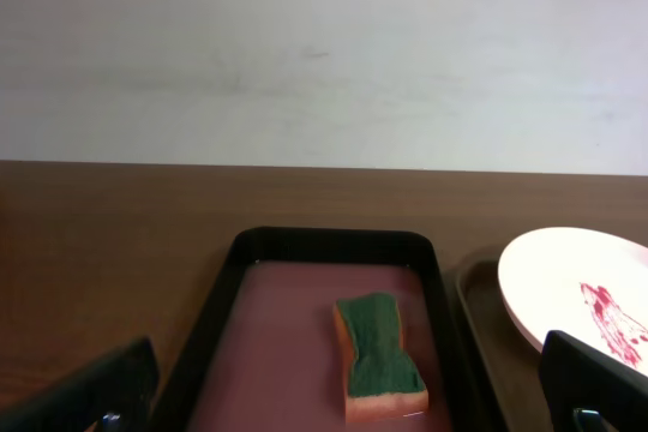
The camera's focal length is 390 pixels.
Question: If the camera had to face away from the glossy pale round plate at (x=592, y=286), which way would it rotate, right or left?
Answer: left

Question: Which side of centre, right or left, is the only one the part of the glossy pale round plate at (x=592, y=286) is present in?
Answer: right

